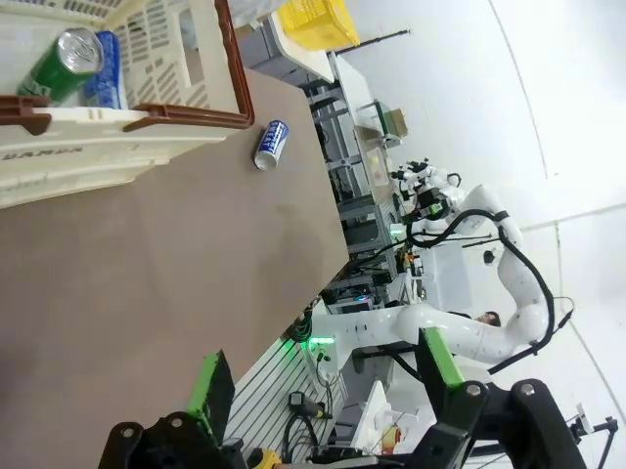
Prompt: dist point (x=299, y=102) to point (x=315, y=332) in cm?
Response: 72.1cm.

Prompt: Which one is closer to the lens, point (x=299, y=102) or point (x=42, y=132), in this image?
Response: Point (x=42, y=132).

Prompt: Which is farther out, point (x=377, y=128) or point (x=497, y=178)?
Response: Point (x=497, y=178).

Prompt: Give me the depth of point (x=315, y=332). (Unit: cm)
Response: 106.8cm.

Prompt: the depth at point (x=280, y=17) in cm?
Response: 111.3cm.

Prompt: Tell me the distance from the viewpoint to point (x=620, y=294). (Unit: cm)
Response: 323.9cm.

